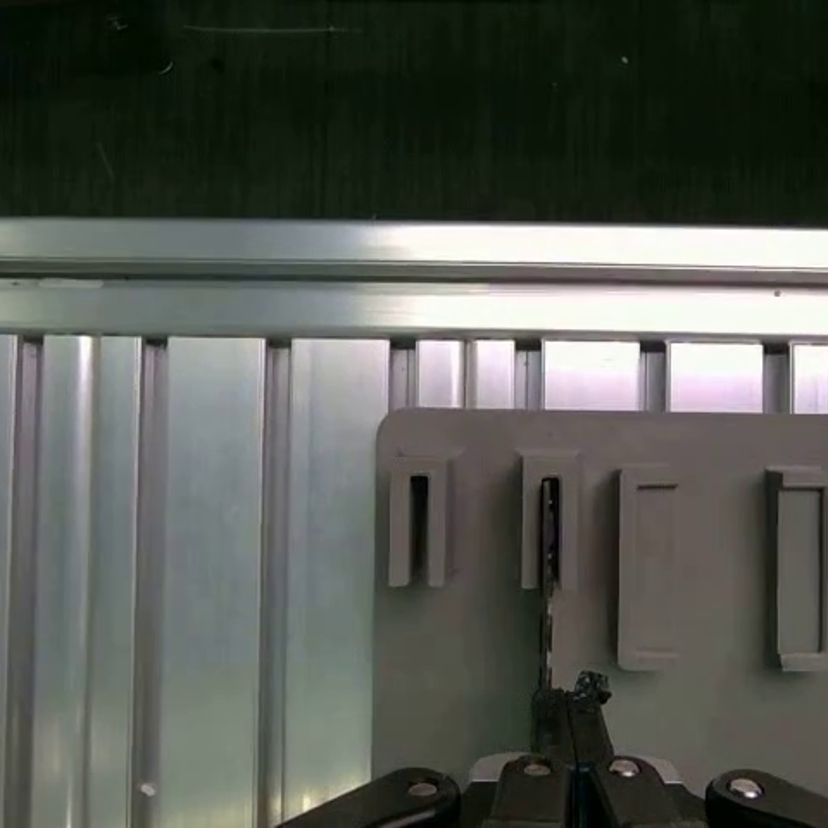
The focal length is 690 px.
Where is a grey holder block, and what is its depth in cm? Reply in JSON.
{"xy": [802, 513], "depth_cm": 20.1}
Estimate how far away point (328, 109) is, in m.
1.023
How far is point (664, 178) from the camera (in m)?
1.029
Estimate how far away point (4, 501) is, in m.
0.213
